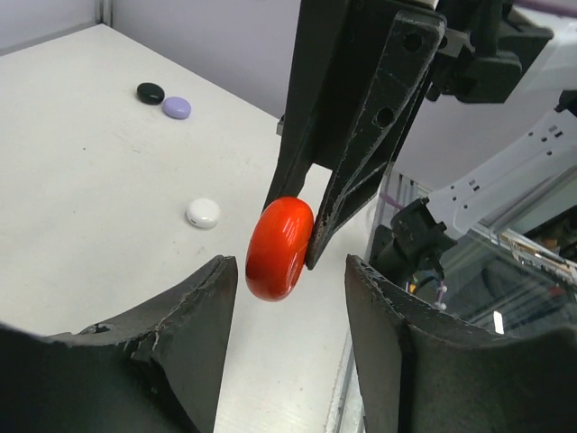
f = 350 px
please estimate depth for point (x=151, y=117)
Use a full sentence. Along the camera's viewing axis, point (x=151, y=117) is 62.7 centimeters out.
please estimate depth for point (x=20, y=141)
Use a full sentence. Along the camera's viewing axis, point (x=20, y=141) is 49.5 centimeters out.
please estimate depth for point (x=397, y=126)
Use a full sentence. Along the camera's viewing axis, point (x=397, y=126) is 18.2 centimeters out.
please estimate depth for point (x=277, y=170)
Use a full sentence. Along the camera's viewing axis, point (x=277, y=170) is 17.7 centimeters out.
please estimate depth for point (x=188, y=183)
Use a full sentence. Along the camera's viewing axis, point (x=188, y=183) is 56.0 centimeters out.
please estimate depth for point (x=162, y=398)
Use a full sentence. Along the camera's viewing axis, point (x=162, y=398) is 6.8 centimeters out.
